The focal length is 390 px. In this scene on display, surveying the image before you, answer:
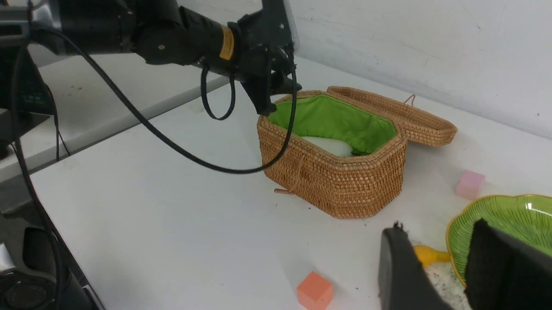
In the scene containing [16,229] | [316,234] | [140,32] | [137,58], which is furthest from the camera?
[137,58]

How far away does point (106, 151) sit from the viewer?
91.3 cm

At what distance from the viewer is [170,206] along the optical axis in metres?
0.737

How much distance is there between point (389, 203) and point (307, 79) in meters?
0.543

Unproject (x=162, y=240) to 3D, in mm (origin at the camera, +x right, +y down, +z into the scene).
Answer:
(-209, 134, 672)

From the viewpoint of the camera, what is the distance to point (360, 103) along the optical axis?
0.733 metres

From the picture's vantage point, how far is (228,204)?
0.724 m

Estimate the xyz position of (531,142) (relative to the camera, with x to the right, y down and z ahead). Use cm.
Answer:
(48.9, -3.9, 77.7)

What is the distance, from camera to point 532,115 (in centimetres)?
79.5

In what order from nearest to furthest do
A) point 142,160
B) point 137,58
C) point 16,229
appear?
point 16,229, point 142,160, point 137,58

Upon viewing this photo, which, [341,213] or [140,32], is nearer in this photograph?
[140,32]

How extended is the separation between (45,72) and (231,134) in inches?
33.75

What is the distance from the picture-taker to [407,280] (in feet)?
0.279

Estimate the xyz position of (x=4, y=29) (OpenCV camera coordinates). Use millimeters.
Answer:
(-243, -116, 339)

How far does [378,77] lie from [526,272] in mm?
1016

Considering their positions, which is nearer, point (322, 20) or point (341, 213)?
point (341, 213)

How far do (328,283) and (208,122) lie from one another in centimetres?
56.8

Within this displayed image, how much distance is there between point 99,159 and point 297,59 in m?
0.654

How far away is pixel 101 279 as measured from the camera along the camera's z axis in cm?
61.9

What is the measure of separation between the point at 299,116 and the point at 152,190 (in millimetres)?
328

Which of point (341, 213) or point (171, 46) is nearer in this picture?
point (171, 46)

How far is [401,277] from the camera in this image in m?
0.086

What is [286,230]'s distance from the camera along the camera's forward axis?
25.86 inches
